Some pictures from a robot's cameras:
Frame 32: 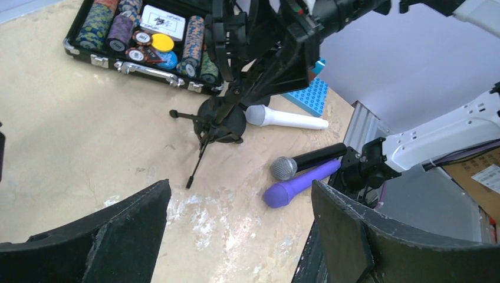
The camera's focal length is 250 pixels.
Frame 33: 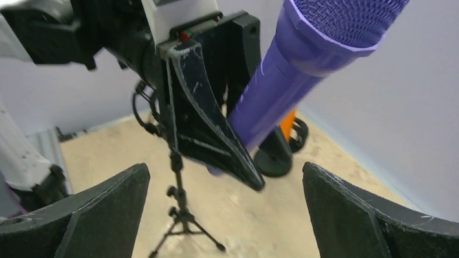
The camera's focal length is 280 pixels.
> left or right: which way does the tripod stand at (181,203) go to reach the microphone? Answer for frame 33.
right
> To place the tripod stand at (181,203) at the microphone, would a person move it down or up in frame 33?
up
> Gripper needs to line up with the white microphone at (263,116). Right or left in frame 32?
right
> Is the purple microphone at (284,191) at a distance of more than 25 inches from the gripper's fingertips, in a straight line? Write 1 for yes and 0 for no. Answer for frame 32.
0
